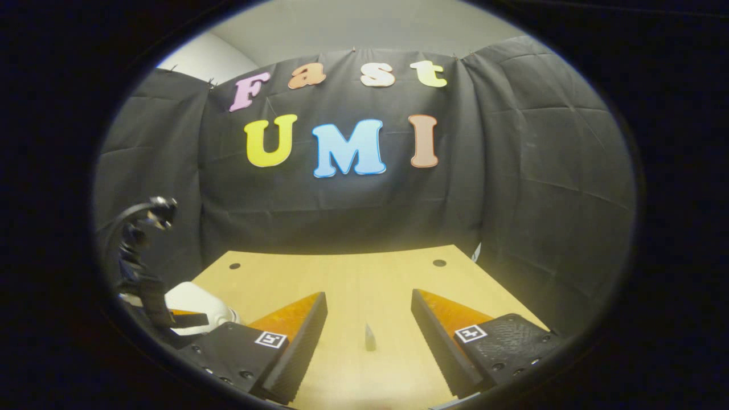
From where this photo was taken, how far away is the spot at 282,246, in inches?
37.1
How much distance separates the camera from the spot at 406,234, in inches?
37.4
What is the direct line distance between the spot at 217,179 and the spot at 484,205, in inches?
63.3
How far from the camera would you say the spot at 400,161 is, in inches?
37.0
